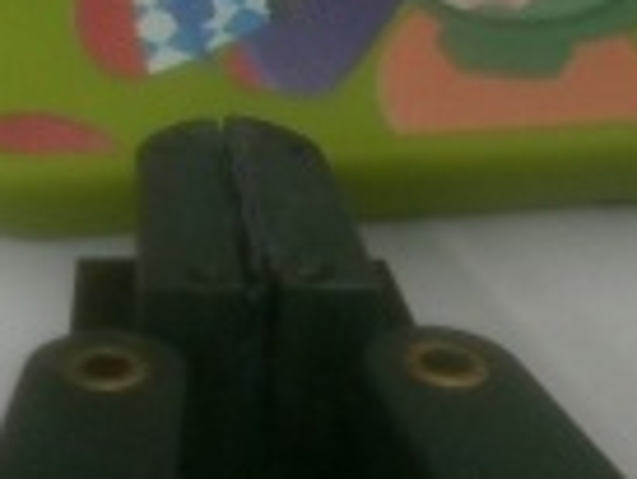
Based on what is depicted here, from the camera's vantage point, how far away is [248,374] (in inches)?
2.98

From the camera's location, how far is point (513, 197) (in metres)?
0.12

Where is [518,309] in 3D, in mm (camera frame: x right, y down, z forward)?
(22, 7, 120)

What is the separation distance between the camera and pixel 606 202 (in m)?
0.13

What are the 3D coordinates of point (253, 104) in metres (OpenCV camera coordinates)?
(-0.008, -0.016, 0.117)

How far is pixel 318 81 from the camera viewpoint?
11.9 cm

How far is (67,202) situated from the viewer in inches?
4.40

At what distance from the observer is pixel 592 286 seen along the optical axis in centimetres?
12.3

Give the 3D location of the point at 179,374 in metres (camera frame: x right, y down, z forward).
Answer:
(-0.009, 0.009, 0.068)

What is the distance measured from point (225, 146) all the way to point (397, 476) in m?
0.04

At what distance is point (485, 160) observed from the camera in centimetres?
11.6

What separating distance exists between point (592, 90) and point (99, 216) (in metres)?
0.06

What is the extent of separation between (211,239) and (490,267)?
0.05 m

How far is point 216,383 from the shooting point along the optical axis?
0.248 feet

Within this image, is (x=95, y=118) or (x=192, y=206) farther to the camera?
(x=95, y=118)

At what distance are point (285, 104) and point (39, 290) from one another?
0.04m

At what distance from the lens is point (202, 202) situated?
8.5 cm

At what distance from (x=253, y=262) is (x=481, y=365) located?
1.8 cm
